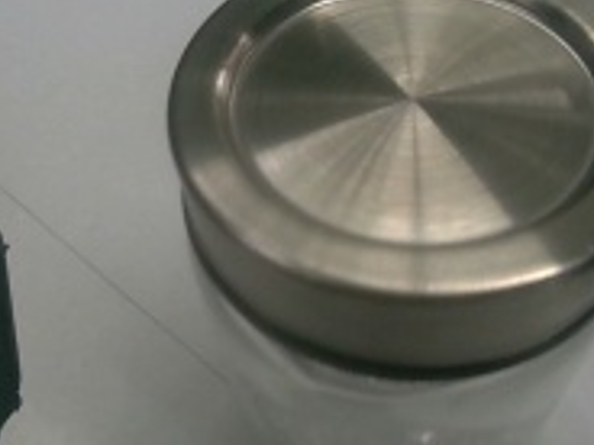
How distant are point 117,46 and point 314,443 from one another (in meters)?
0.179

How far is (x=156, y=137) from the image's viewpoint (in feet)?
0.807

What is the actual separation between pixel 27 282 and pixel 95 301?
2.4 cm

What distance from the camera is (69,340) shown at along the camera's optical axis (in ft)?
0.654

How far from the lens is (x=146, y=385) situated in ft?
0.622

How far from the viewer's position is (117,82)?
10.42 inches

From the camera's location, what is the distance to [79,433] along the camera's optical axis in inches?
7.19

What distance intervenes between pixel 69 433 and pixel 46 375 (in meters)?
0.019

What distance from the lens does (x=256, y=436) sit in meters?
0.178

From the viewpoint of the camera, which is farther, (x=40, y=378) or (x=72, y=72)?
(x=72, y=72)

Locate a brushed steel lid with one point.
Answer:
(421, 133)

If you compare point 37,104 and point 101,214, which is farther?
point 37,104

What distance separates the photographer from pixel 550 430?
176 millimetres

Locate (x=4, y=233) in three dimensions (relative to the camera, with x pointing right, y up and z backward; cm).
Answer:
(-9.4, -0.4, -22.4)

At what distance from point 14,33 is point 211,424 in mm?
191

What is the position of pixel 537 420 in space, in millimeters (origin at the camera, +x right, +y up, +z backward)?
(60, -50, -176)

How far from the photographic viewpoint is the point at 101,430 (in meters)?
0.183

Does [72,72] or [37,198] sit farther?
[72,72]
